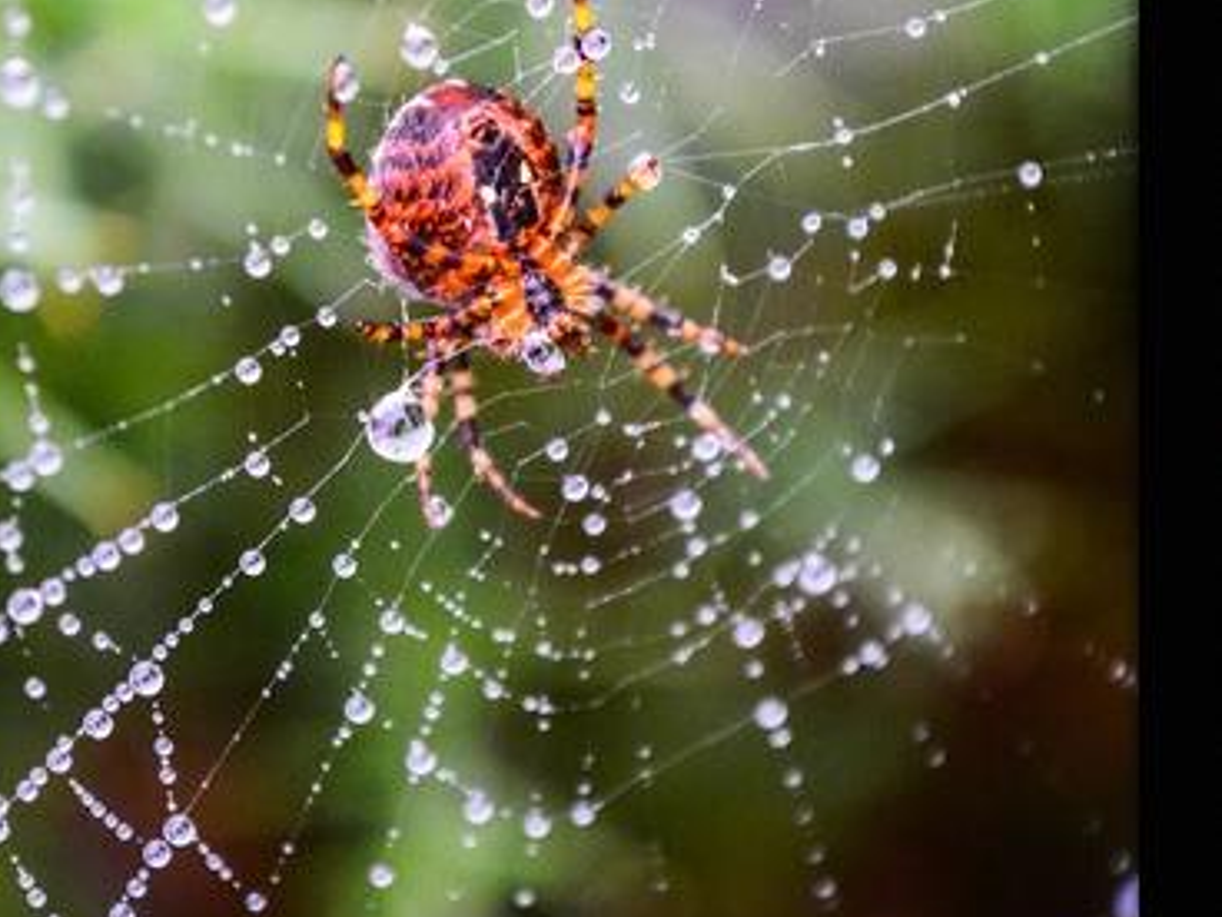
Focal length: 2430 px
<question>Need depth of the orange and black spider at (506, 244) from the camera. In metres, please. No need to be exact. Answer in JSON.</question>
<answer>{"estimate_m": 0.09}</answer>
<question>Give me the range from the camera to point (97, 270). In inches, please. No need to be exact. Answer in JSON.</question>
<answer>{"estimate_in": 4}</answer>
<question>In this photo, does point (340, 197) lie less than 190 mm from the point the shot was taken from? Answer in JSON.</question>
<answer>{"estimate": true}</answer>
